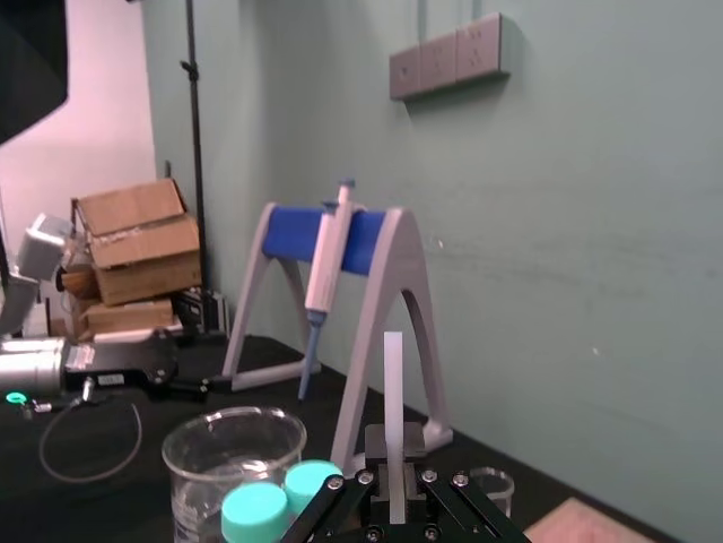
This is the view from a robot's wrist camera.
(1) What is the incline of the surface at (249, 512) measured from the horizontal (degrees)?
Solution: 2°
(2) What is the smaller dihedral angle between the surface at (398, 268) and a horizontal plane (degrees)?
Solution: 88°
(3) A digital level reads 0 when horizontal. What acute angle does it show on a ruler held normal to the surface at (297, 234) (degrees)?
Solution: 17°
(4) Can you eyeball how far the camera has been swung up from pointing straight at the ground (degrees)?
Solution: 81°
